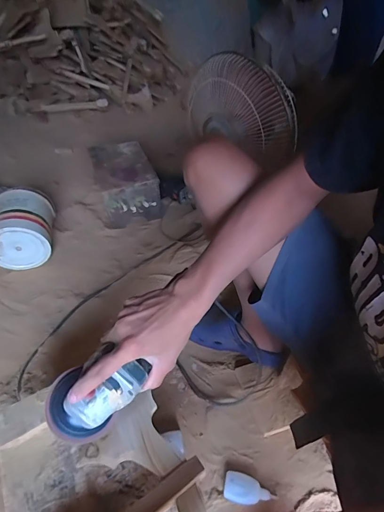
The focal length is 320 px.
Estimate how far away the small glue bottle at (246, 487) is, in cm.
57.5
